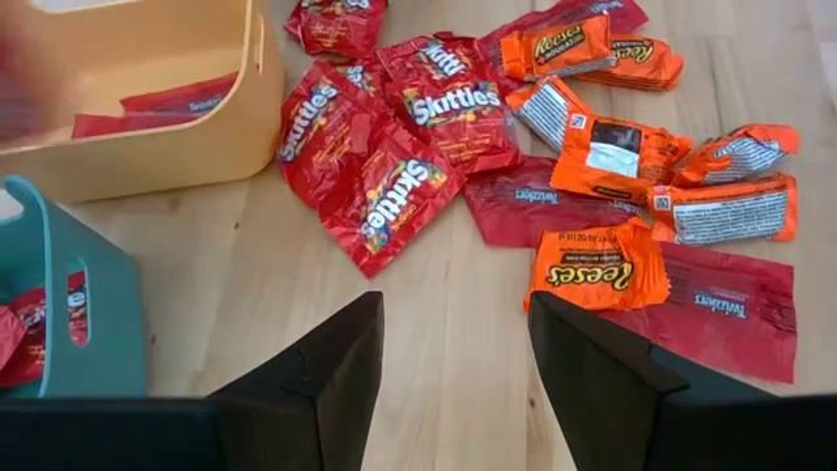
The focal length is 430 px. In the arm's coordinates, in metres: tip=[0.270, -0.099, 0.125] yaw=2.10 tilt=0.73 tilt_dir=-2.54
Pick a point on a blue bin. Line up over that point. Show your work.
Blue bin: pixel (50, 246)
Going straight down, the gripper lands at: (458, 363)
Error right in the picture ≈ -0.187 m
Error up in the picture ≈ 0.046 m
Picture right, in the arm's axes = (cos(yaw), sin(yaw)) = (cos(2.10), sin(2.10)) = (-0.505, 0.863)
Picture up, in the arm's axes = (-sin(yaw), cos(yaw)) = (-0.863, -0.505)
Move = error right × picture right + error up × picture up = -0.187 × (-0.505, 0.863) + 0.046 × (-0.863, -0.505) = (0.055, -0.185) m
Target = tip + move = (0.270, -0.099) + (0.055, -0.185) = (0.325, -0.284) m
Distance to move = √(0.055² + (-0.185)²) = 0.193 m
Lined up before moving (within 0.02 m)? 0.193 ≥ 0.02, so no
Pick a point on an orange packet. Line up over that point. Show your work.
Orange packet: pixel (599, 267)
Going straight down, the gripper lands at: (458, 363)
Error right in the picture ≈ 0.078 m
Error up in the picture ≈ 0.047 m
Picture right, in the arm's axes = (cos(yaw), sin(yaw)) = (cos(2.10), sin(2.10)) = (-0.505, 0.863)
Picture up, in the arm's axes = (-sin(yaw), cos(yaw)) = (-0.863, -0.505)
Move = error right × picture right + error up × picture up = 0.078 × (-0.505, 0.863) + 0.047 × (-0.863, -0.505) = (-0.080, 0.044) m
Target = tip + move = (0.270, -0.099) + (-0.080, 0.044) = (0.190, -0.055) m
Distance to move = √((-0.080)² + 0.044²) = 0.091 m
Lined up before moving (within 0.02 m)? 0.091 ≥ 0.02, so no
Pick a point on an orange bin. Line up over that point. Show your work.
Orange bin: pixel (140, 46)
Going straight down, the gripper lands at: (458, 363)
Error right in the picture ≈ -0.231 m
Error up in the picture ≈ 0.230 m
Picture right, in the arm's axes = (cos(yaw), sin(yaw)) = (cos(2.10), sin(2.10)) = (-0.505, 0.863)
Picture up, in the arm's axes = (-sin(yaw), cos(yaw)) = (-0.863, -0.505)
Move = error right × picture right + error up × picture up = -0.231 × (-0.505, 0.863) + 0.230 × (-0.863, -0.505) = (-0.082, -0.316) m
Target = tip + move = (0.270, -0.099) + (-0.082, -0.316) = (0.188, -0.415) m
Distance to move = √((-0.082)² + (-0.316)²) = 0.326 m
Lined up before moving (within 0.02 m)? 0.326 ≥ 0.02, so no
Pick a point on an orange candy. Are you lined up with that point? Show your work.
Orange candy: pixel (565, 50)
Going straight down, the gripper lands at: (458, 363)
Error right in the picture ≈ 0.076 m
Error up in the picture ≈ 0.191 m
Picture right, in the arm's axes = (cos(yaw), sin(yaw)) = (cos(2.10), sin(2.10)) = (-0.505, 0.863)
Picture up, in the arm's axes = (-sin(yaw), cos(yaw)) = (-0.863, -0.505)
Move = error right × picture right + error up × picture up = 0.076 × (-0.505, 0.863) + 0.191 × (-0.863, -0.505) = (-0.203, -0.031) m
Target = tip + move = (0.270, -0.099) + (-0.203, -0.031) = (0.067, -0.130) m
Distance to move = √((-0.203)² + (-0.031)²) = 0.205 m
Lined up (within 0.02 m)? 0.205 ≥ 0.02, so no
